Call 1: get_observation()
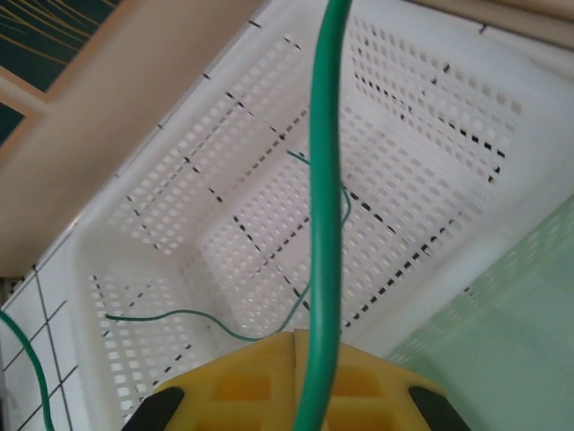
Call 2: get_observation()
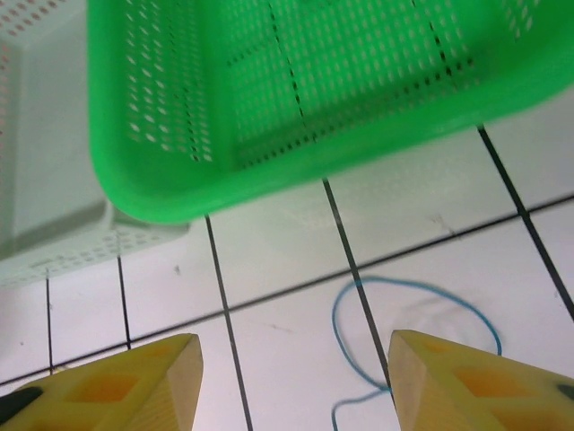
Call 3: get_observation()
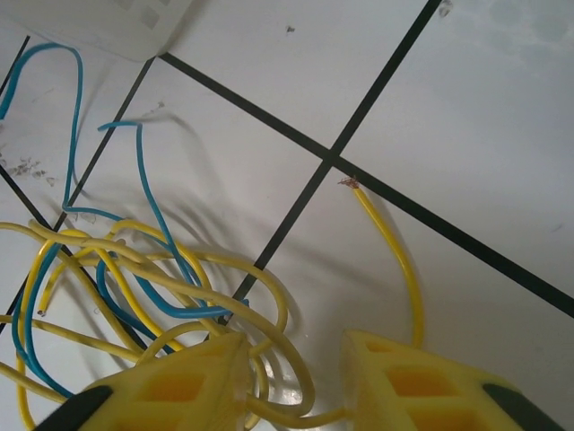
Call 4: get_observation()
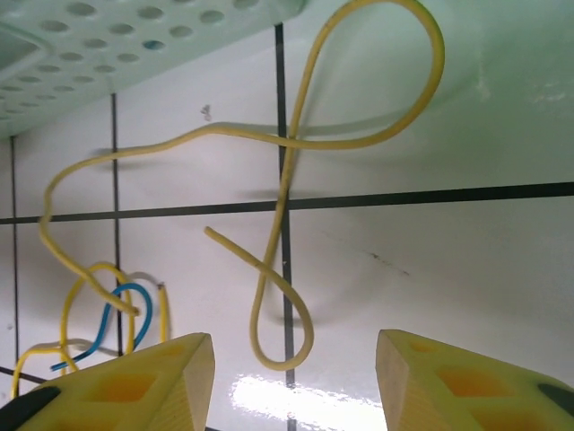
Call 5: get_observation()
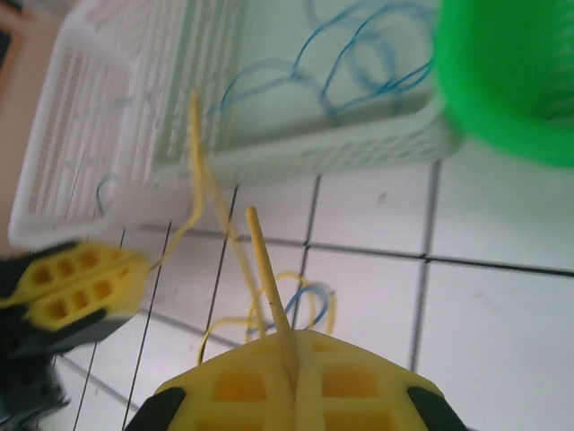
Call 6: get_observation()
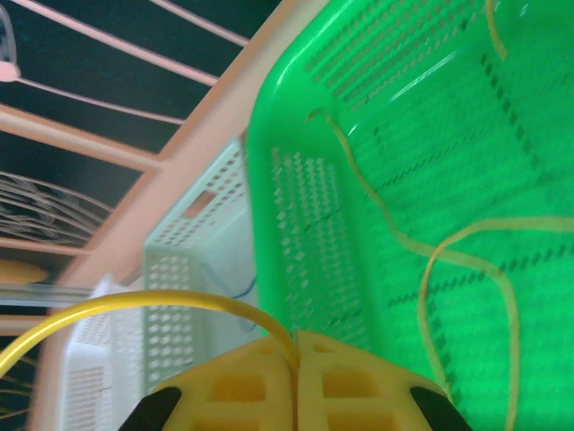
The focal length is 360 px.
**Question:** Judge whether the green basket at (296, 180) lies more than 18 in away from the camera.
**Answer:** nope

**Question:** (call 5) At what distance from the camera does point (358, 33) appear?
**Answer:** ~12.8 in

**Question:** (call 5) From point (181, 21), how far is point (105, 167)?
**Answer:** ~10.9 in

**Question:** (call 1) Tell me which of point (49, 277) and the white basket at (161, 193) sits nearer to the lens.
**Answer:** the white basket at (161, 193)

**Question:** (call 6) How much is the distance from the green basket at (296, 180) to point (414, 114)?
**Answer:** ~4.5 in

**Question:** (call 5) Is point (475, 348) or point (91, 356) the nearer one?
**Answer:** point (475, 348)

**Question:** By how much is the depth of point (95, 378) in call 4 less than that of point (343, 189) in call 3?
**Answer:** 1.8 in

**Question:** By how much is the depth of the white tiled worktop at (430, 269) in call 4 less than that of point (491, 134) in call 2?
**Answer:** 3.6 in

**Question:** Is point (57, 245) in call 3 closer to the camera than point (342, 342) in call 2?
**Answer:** yep

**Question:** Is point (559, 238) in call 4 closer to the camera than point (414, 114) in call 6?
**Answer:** yep

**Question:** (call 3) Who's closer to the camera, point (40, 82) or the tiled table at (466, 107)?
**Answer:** the tiled table at (466, 107)

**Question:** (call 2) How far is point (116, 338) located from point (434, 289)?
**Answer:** ~10.1 in

